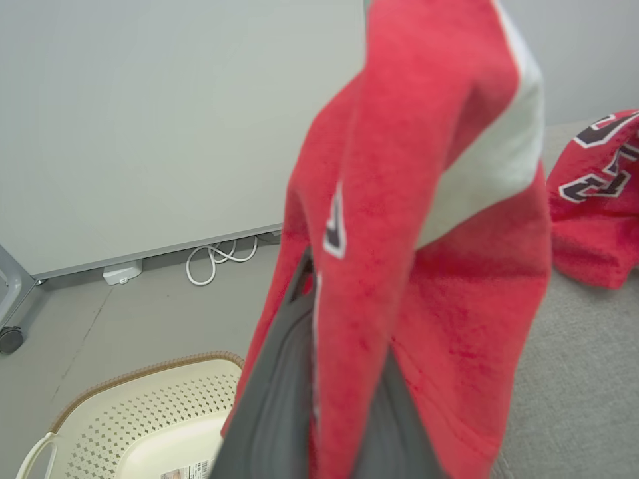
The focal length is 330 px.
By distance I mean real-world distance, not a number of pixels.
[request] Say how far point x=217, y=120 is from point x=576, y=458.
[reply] Around 71.9 cm.
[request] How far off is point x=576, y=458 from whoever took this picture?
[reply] Around 17.0 cm.
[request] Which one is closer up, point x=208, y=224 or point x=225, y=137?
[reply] Point x=225, y=137.
